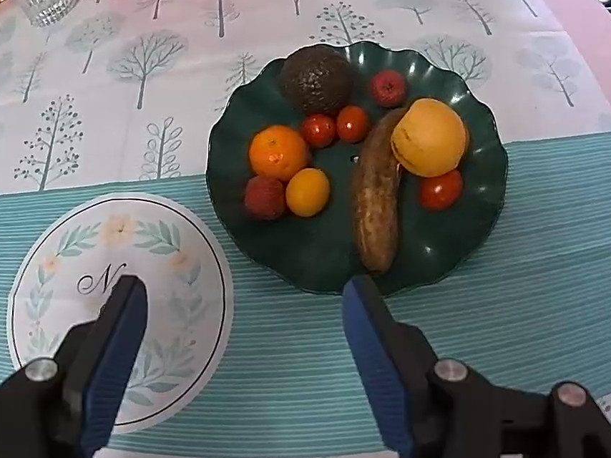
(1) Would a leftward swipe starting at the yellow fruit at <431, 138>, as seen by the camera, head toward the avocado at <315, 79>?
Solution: Yes
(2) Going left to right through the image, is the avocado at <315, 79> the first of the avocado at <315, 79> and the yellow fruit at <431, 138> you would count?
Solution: Yes
